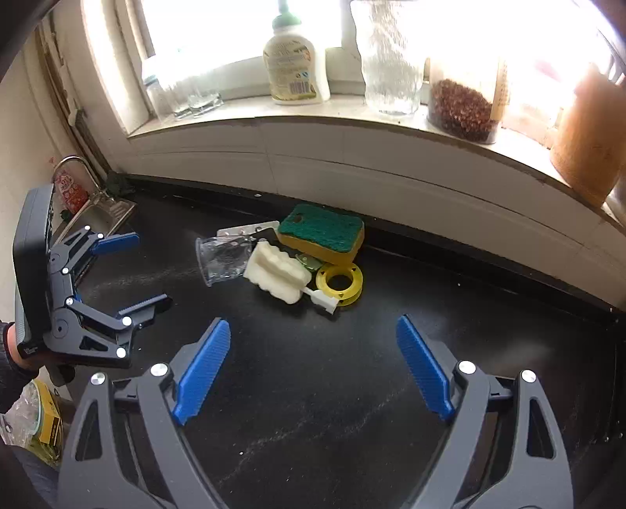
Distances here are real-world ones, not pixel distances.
Going straight from pixel (156, 147) to pixel (370, 126) covers 45 centimeters.
Pixel (443, 222) has a depth from the camera of 26 centimeters.
The direct distance between pixel (443, 222) and pixel (183, 104) works out to 47 centimeters.
Straight-line distance, pixel (423, 267) to pixel (245, 68): 40 centimeters.
